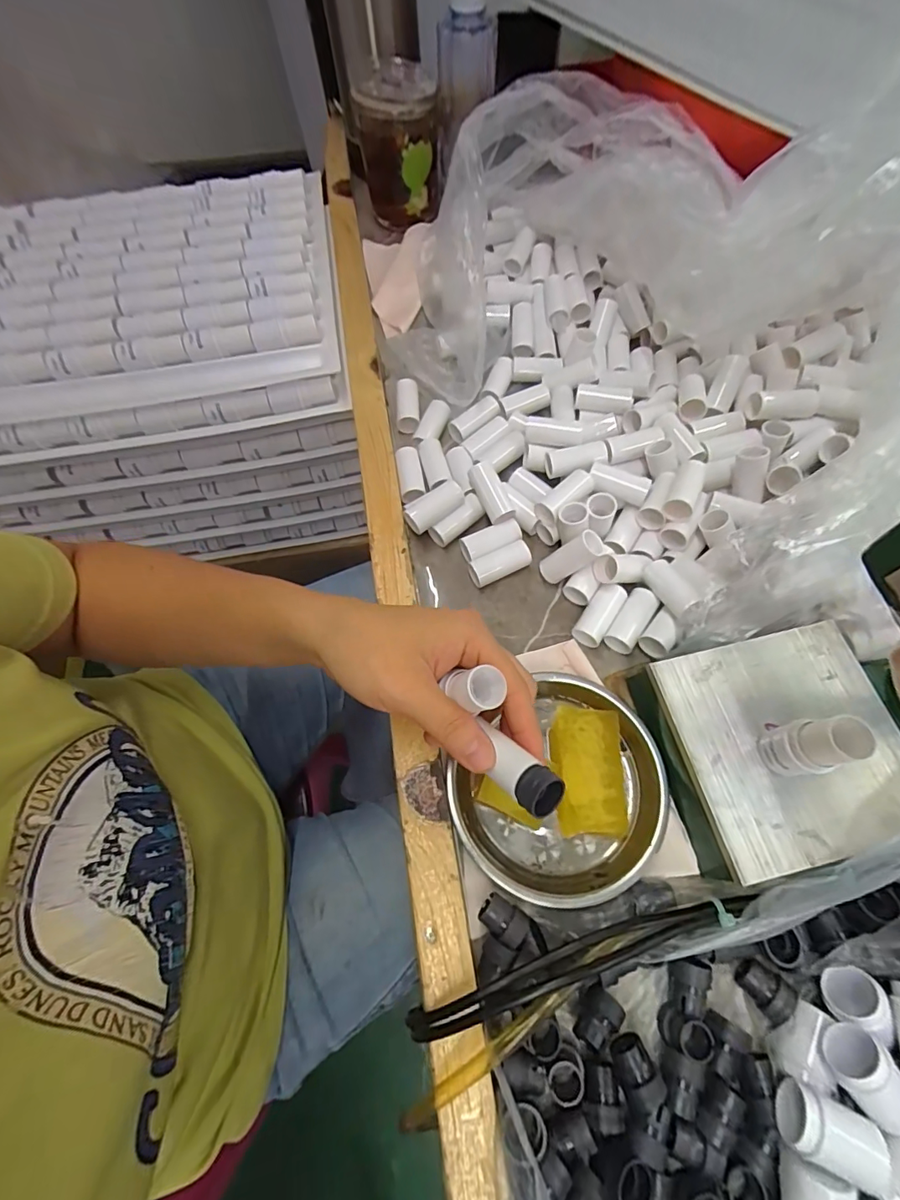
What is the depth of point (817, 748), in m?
0.239
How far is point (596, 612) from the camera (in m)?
0.344
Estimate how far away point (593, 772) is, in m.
0.305
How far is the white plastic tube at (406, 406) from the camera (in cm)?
44.2
